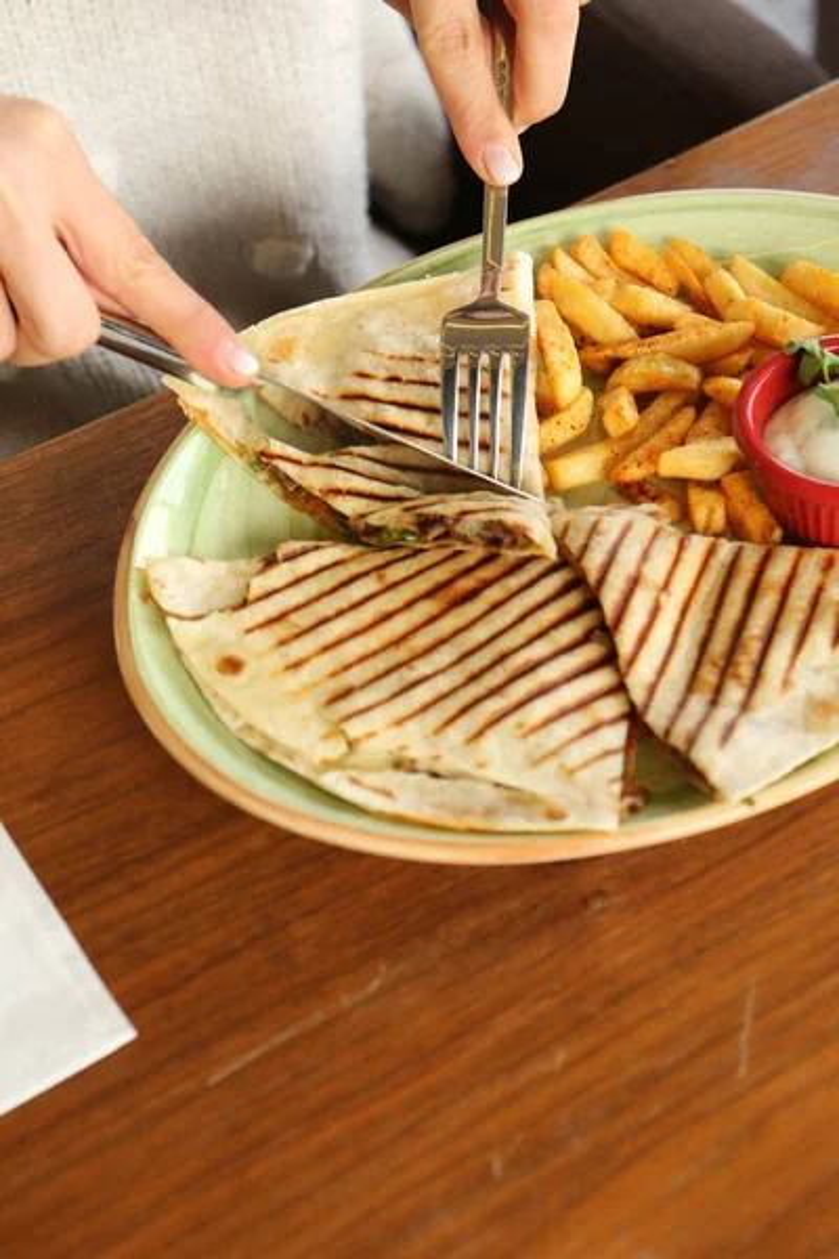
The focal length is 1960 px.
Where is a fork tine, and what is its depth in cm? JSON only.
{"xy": [519, 416], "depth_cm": 58.7}
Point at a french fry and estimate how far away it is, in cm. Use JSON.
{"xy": [689, 343], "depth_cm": 61.1}
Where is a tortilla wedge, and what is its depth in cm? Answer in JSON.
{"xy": [414, 680], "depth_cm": 53.2}
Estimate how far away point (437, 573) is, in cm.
56.1
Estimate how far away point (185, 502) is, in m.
0.595
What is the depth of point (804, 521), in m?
0.566
